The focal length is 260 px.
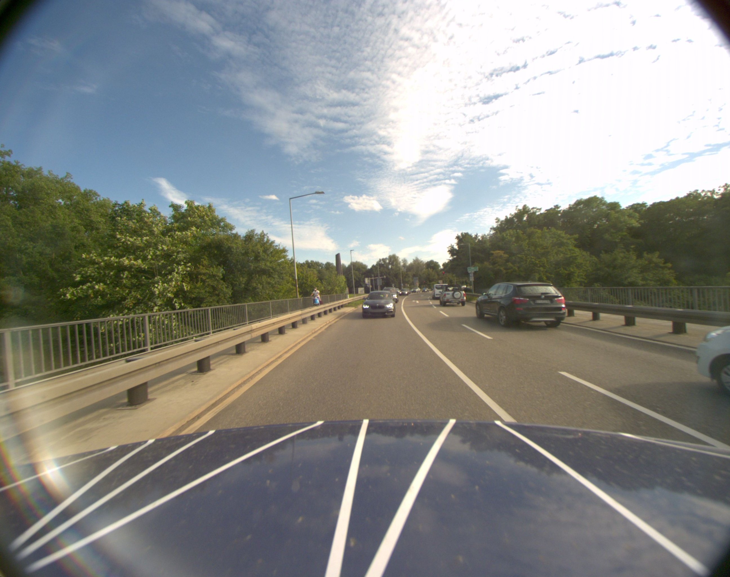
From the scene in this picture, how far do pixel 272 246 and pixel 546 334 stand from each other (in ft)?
57.7

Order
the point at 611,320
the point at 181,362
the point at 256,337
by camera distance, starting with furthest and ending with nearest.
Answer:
the point at 611,320 → the point at 256,337 → the point at 181,362

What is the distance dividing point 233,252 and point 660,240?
6902cm

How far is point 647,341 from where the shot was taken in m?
6.78

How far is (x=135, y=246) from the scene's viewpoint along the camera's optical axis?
14.1 m

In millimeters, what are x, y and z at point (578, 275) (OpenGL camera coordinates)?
(24095, 1777, -29154)

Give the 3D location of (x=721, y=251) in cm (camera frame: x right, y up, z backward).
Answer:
(5256, 584, -3795)

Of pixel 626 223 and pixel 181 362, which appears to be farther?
pixel 626 223

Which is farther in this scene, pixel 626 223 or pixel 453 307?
pixel 626 223

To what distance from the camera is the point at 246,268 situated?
21.3 metres

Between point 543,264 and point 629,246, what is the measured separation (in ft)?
85.6

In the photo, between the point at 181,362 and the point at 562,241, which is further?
the point at 562,241

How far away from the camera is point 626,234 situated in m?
43.5

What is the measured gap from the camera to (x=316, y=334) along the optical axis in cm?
982

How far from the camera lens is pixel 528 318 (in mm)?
8183

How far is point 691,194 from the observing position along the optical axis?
4577cm

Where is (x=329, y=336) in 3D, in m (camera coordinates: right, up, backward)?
(-1.32, -1.60, -9.07)

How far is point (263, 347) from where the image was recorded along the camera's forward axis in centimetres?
716

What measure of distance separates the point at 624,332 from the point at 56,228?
3720 centimetres

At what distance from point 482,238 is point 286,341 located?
2012 inches

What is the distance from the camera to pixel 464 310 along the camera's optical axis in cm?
1766

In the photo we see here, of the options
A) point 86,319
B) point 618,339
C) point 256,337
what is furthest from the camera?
point 86,319

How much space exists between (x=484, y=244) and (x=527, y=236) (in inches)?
245
